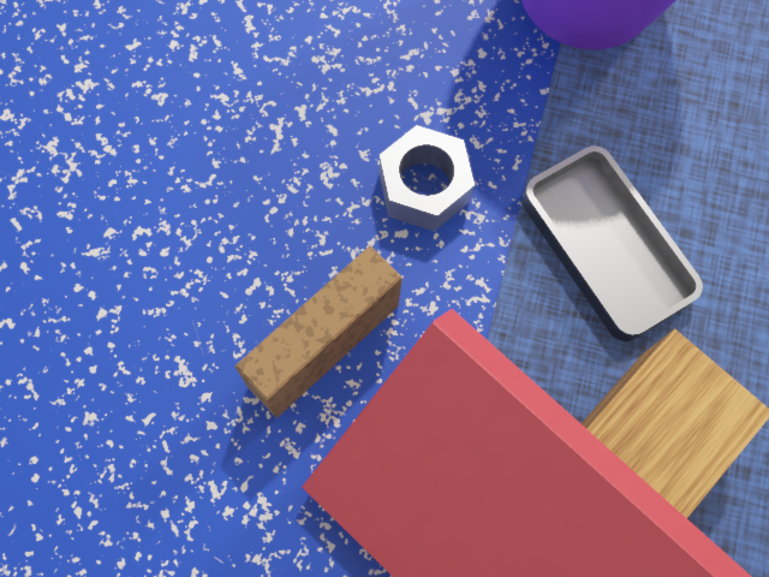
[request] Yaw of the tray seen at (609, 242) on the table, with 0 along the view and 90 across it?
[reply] 35°
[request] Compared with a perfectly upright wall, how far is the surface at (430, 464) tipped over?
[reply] 49°
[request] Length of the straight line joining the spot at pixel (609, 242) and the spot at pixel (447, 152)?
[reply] 7.1 cm
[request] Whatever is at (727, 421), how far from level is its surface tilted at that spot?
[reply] 0°
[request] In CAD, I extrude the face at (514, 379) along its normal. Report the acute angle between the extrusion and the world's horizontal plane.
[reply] 41°
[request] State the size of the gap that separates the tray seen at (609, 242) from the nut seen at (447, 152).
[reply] 2.0 cm
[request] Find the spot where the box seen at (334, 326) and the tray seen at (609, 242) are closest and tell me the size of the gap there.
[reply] 6.2 cm
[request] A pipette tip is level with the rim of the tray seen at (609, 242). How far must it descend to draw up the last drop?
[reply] 0.8 cm
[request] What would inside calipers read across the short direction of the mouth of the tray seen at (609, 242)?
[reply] 3.2 cm
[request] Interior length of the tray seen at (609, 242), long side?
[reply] 6.6 cm
